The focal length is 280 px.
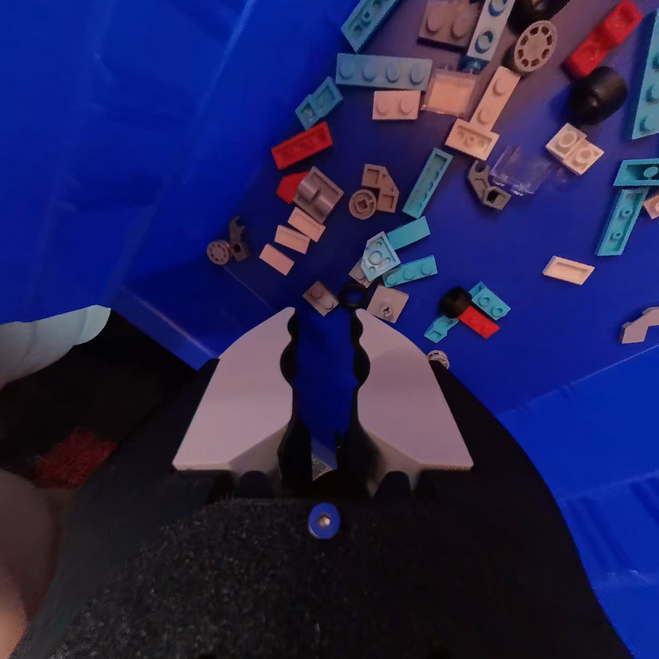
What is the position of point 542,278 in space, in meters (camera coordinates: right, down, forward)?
(0.094, -0.023, 0.122)

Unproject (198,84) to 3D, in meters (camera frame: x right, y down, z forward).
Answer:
(-0.032, -0.060, 0.068)

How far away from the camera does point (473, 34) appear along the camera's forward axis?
8.4 cm

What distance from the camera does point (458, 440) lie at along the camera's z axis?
0.225ft

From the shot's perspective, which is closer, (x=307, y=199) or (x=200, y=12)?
(x=200, y=12)

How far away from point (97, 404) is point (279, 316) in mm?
304

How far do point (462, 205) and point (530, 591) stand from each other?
0.119 meters

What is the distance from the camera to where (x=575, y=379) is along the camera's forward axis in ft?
0.470

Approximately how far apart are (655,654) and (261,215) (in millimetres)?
208

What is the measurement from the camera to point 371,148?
0.110 meters

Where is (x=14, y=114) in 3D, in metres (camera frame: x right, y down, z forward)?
(-0.053, -0.036, 0.046)

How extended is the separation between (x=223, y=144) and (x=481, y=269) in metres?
0.114

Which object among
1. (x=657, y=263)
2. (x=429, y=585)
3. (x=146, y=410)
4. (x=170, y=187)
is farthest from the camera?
(x=146, y=410)

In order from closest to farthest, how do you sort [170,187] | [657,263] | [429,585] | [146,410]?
[429,585], [170,187], [657,263], [146,410]

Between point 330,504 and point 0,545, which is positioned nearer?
point 330,504

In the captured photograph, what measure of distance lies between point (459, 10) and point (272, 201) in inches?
3.44

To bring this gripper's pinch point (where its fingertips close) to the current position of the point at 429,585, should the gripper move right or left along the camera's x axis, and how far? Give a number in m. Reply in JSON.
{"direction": "right", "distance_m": 0.017}

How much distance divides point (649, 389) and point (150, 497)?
0.188 metres

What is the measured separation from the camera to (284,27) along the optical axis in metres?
0.074

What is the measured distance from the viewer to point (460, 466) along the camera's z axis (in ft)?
0.208

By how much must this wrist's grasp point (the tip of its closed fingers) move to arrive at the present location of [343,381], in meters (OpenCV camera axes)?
(0.010, 0.039, 0.020)

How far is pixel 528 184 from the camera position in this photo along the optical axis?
0.101 metres

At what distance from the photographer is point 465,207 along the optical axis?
4.50 inches

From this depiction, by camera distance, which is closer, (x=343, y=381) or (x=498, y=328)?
(x=498, y=328)

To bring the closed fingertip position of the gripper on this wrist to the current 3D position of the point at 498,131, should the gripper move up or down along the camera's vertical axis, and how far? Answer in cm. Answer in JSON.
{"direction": "up", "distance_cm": 6.4}

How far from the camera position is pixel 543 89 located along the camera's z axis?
93mm

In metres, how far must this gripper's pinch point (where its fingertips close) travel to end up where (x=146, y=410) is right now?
0.302
